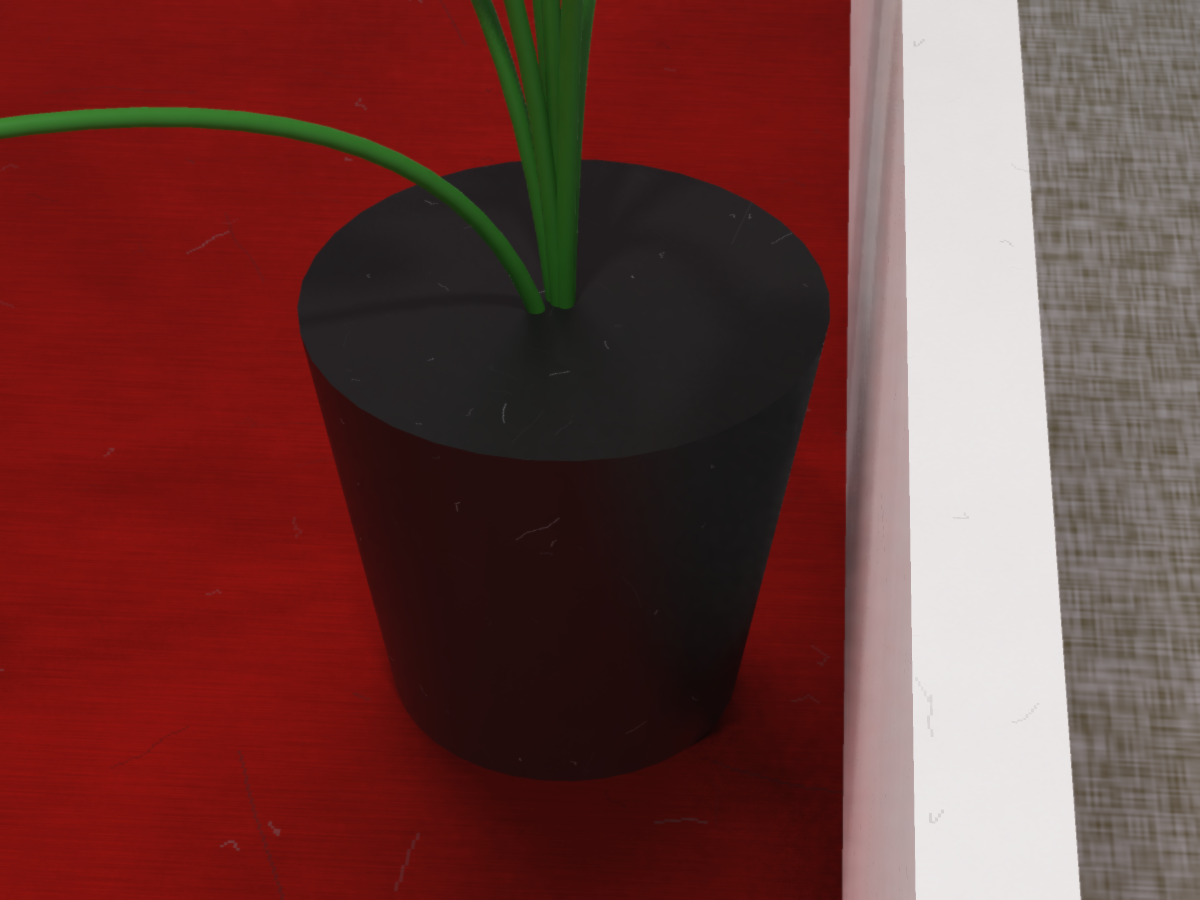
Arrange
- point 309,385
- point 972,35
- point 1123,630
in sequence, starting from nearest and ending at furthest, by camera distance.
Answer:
point 972,35 → point 309,385 → point 1123,630

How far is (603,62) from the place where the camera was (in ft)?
3.331

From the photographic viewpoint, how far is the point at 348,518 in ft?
2.745

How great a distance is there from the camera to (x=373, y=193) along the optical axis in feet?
3.138

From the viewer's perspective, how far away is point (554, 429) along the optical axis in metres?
0.692

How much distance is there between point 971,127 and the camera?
551 mm

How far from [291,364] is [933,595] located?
0.455 metres

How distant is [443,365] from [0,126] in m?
0.118

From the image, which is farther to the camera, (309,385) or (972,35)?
(309,385)

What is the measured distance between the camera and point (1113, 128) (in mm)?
2748

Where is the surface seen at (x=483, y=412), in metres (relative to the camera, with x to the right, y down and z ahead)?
(-0.024, -0.008, 0.696)

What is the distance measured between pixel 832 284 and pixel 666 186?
0.162 metres

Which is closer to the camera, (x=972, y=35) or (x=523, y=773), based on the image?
(x=972, y=35)

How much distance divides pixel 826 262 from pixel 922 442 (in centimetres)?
45.0

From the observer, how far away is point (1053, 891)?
409mm

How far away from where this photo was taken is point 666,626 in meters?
0.729

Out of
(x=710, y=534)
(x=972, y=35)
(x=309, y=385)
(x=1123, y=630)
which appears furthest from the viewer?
(x=1123, y=630)

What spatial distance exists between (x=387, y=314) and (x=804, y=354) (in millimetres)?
91

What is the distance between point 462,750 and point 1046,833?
0.358 m

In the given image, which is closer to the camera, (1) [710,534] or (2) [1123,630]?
(1) [710,534]

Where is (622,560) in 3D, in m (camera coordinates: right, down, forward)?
(0.005, 0.023, 0.708)

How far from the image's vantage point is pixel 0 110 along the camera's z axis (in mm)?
992

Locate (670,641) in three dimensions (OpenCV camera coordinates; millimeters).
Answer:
(15, 42, 734)
